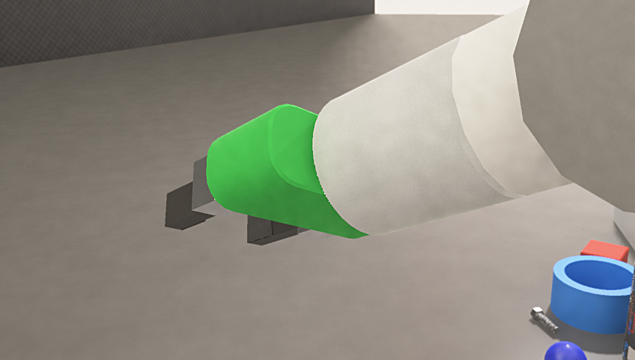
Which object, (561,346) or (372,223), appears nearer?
(372,223)

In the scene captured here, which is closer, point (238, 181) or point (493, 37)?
point (493, 37)

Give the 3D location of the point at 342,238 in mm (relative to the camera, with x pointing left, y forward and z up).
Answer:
(-39, 961, -91)

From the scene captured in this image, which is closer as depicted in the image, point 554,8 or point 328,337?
point 554,8

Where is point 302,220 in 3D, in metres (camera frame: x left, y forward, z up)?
(0.008, 0.325, -0.021)

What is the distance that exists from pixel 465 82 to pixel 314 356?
49.8 cm

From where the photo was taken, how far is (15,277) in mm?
879

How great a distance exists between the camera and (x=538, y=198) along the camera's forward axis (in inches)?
43.05

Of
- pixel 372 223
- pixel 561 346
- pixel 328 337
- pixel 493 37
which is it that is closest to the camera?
pixel 493 37

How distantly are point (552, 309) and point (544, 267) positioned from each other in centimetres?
11.7

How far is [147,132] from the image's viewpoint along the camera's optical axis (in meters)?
1.675

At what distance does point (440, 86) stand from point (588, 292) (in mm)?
534

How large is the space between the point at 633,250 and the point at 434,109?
2.538ft

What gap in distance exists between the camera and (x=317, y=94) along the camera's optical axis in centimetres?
209.2

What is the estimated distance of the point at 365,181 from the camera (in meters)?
0.265

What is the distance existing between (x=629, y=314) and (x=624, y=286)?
0.122m

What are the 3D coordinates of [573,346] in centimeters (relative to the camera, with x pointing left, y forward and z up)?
(-24.7, 60.2, -16.0)

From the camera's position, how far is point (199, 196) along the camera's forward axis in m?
0.324

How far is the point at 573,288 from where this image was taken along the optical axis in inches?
27.29

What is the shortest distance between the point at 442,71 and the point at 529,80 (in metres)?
0.053

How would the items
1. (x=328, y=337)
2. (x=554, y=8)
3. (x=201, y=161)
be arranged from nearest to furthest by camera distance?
1. (x=554, y=8)
2. (x=201, y=161)
3. (x=328, y=337)

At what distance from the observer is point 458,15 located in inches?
205.51

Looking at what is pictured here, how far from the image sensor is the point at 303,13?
4.963 meters
